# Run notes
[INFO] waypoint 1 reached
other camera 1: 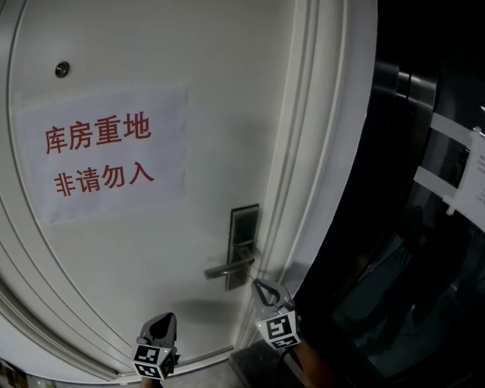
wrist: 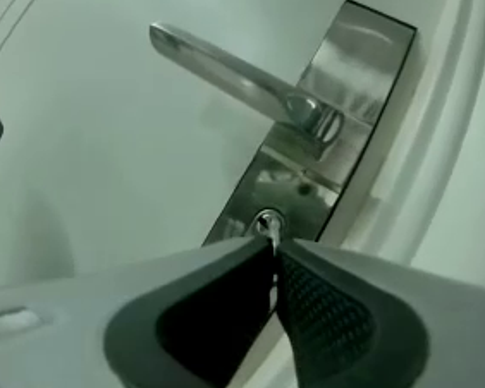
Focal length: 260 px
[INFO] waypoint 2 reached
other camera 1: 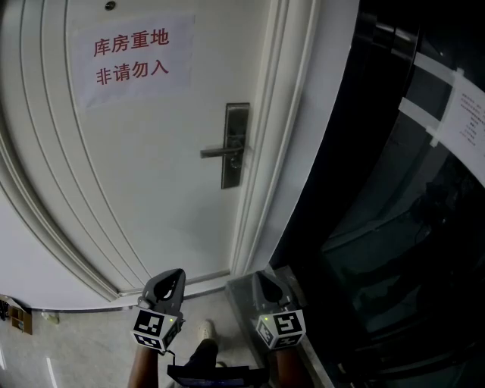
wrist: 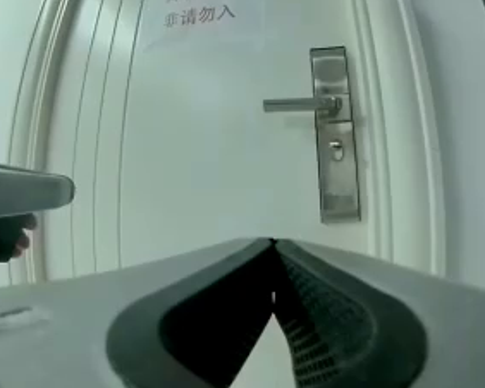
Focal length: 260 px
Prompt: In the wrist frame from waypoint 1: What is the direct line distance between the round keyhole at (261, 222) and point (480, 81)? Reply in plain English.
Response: The distance from the round keyhole at (261, 222) to point (480, 81) is 17.7 centimeters.

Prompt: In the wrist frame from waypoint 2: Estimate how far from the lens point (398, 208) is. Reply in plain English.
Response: From the look of it, point (398, 208) is 39.7 centimeters from the camera.

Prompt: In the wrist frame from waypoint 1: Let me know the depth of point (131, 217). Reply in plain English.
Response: The z-distance from the camera to point (131, 217) is 21.8 centimeters.

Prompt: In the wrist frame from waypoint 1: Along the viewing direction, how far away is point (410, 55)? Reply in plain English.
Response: The estimated depth of point (410, 55) from the camera is 15.4 centimeters.

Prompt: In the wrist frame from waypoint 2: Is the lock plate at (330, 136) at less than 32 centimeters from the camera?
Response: No

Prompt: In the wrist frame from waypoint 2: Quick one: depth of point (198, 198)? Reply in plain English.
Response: The camera is separated from point (198, 198) by 53.8 centimeters.

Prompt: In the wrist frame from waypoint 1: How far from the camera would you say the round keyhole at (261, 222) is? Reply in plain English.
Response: The range from the camera to the round keyhole at (261, 222) is 18.1 centimeters.

